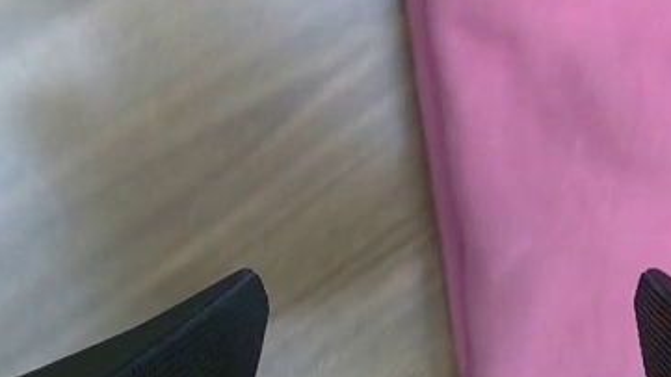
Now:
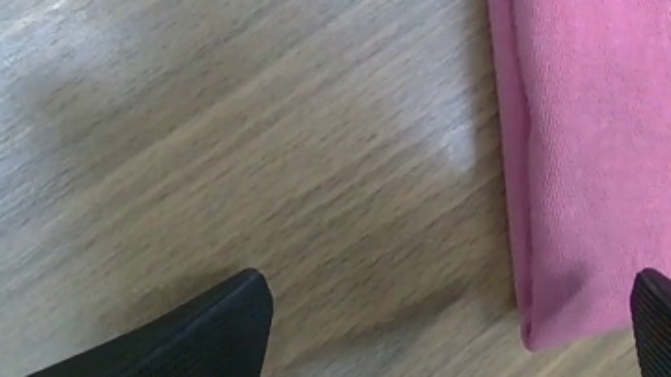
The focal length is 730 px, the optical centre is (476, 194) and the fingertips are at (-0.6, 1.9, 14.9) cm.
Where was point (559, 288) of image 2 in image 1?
out of view
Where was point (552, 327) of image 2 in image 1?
out of view
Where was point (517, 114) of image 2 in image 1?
[454, 236]
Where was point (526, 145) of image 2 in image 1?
[462, 263]
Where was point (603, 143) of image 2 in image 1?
[528, 258]
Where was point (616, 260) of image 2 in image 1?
[545, 354]
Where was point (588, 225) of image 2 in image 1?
[519, 325]
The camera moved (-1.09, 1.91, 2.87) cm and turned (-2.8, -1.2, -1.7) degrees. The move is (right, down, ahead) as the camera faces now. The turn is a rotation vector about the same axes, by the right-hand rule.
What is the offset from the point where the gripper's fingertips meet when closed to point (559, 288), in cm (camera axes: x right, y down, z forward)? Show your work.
In image 1: out of view, so can't triangulate
Estimated depth ≈ 16.7 cm
Right of the camera = (x − centre x) × depth / focal length = (559 − 476) × 16.7 / 730 = 1.9 cm
Down from the camera = (y − centre y) × depth / focal length = (288 − 194) × 16.7 / 730 = 2.2 cm
From the fingertips = (right, down, depth) − fingertips = (1.9, 2.2, 16.7) − (-0.6, 1.9, 14.9) = (2.5, 0.3, 1.8) cm
Would the fingertips close on that exact spot? maybe
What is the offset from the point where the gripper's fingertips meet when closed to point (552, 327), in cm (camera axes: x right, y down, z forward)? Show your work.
In image 1: out of view, so can't triangulate
Estimated depth ≈ 17.0 cm
Right of the camera = (x − centre x) × depth / focal length = (552 − 476) × 17.0 / 730 = 1.8 cm
Down from the camera = (y − centre y) × depth / focal length = (327 − 194) × 17.0 / 730 = 3.1 cm
From the fingertips = (right, down, depth) − fingertips = (1.8, 3.1, 17.0) − (-0.6, 1.9, 14.9) = (2.4, 1.2, 2.1) cm
Would the fingertips close on that exact spot? no
